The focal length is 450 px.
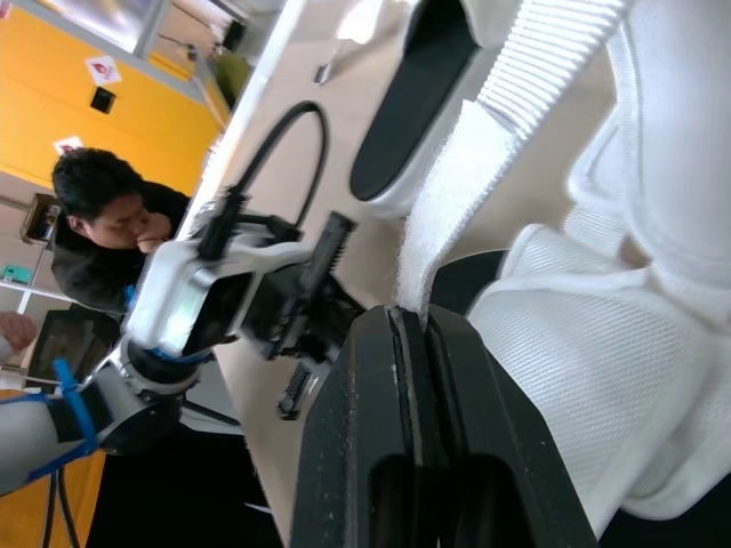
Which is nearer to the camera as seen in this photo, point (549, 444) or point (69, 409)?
point (549, 444)

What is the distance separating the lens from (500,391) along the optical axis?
67 millimetres

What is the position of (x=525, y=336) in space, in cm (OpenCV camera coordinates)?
(5.6, 2.1, 15.6)

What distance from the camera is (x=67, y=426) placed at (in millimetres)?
296

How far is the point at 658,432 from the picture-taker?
11.9 cm

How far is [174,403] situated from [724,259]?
356mm

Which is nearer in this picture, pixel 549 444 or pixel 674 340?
pixel 549 444

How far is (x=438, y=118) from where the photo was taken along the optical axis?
26.6 cm

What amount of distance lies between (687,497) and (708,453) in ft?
0.05

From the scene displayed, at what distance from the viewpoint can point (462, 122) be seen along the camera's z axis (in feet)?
0.25

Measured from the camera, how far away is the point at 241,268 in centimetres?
20.2

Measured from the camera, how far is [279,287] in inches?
8.52

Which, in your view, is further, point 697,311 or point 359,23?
point 359,23

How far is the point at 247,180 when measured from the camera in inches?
8.12

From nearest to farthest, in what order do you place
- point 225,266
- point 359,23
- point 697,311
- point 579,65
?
point 579,65
point 697,311
point 225,266
point 359,23

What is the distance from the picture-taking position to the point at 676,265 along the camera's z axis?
113 mm

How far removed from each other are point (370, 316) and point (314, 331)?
0.474ft

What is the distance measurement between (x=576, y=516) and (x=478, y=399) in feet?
0.06

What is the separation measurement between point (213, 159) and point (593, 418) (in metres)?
0.79

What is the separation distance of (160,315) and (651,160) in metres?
0.18

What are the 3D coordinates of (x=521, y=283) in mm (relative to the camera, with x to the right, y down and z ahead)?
(61, 3, 174)

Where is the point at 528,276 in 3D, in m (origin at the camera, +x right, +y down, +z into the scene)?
(0.063, 0.001, 0.173)

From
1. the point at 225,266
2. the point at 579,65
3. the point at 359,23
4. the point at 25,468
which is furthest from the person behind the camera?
the point at 359,23
